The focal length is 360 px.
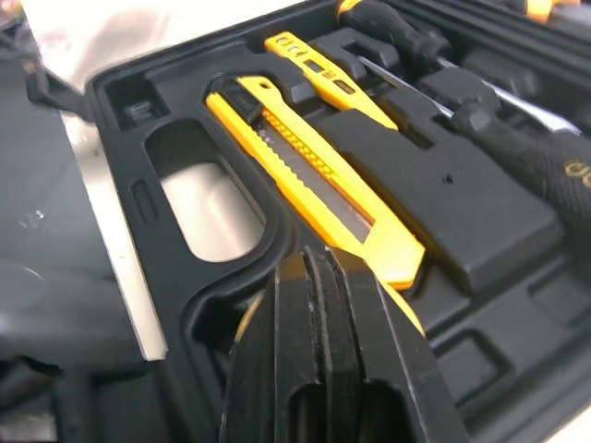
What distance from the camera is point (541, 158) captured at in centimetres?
12.1

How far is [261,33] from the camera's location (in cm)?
20.7

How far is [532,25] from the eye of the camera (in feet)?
0.516

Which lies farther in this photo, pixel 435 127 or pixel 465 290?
pixel 435 127

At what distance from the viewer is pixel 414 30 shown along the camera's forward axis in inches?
7.24

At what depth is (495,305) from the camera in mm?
98

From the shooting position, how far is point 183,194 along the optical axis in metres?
0.150

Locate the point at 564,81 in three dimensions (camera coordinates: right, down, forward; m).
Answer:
(0.109, -0.056, 0.144)

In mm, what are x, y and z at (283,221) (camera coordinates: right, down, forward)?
(-4, 0, 115)

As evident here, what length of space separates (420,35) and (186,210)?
143 mm

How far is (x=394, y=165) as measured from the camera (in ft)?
0.413

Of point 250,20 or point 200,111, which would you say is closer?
point 200,111

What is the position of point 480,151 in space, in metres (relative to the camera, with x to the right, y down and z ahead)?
(0.065, -0.024, 0.127)

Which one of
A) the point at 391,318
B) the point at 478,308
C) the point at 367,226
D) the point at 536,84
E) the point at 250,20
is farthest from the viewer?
the point at 250,20

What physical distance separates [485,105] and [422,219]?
0.064 m

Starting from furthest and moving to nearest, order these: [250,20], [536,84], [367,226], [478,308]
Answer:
[250,20], [536,84], [367,226], [478,308]

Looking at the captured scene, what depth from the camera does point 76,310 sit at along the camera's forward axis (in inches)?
13.71

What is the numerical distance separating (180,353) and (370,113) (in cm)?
11.8

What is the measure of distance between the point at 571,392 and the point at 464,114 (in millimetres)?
98

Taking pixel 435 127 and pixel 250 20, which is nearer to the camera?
pixel 435 127

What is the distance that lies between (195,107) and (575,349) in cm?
15.6

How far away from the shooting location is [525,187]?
0.115 m

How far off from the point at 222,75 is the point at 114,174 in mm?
84
